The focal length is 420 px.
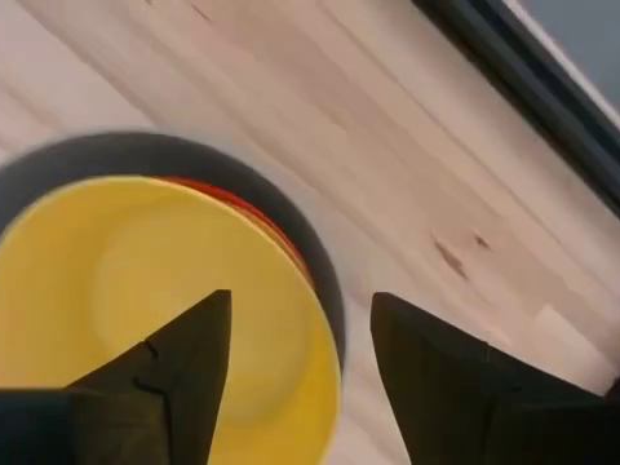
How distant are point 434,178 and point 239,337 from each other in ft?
0.44

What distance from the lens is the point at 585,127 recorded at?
23.5 centimetres

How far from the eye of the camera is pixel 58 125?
0.620ft

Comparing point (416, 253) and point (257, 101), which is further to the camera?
point (416, 253)

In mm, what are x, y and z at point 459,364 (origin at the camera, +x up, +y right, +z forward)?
(-22, 24, 70)

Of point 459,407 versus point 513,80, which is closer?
point 459,407

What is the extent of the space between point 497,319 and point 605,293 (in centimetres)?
7.2

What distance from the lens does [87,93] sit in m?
0.19

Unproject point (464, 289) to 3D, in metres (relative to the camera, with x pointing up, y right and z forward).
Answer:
(-0.033, 0.087, 0.246)

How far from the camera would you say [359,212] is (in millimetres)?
228

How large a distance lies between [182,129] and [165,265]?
6.7 centimetres

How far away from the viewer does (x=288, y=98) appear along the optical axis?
0.701 feet

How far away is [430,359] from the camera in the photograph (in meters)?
0.08

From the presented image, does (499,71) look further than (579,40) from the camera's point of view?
No

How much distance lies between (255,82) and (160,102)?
48 mm

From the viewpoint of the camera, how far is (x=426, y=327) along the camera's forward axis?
0.09 metres

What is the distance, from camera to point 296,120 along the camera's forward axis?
0.22 meters

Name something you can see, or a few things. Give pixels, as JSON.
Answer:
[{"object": "red bowl", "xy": [253, 212]}]
